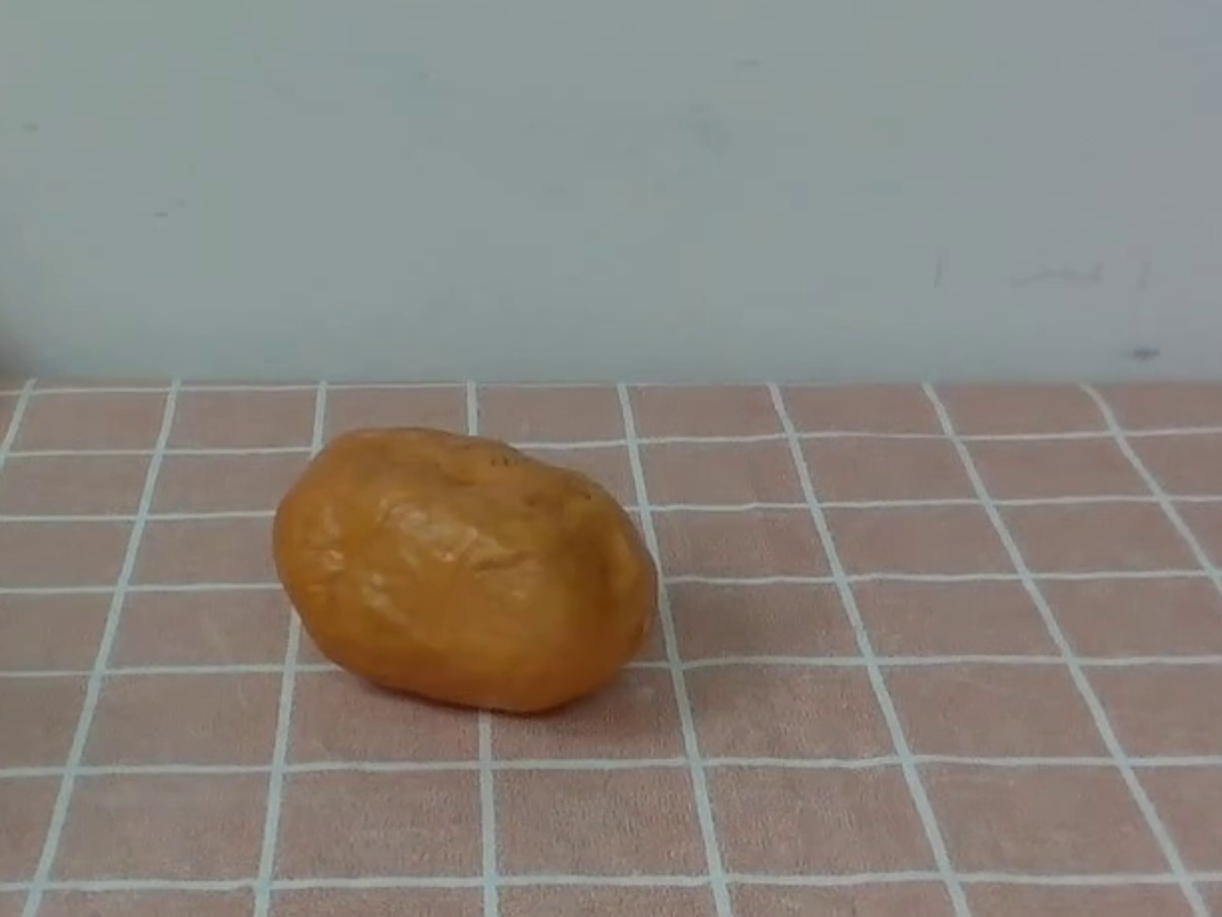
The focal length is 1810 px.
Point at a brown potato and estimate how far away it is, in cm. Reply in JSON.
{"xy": [466, 568], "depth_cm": 36.4}
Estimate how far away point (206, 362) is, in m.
0.558
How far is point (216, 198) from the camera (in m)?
0.525
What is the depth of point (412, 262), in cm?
53.4
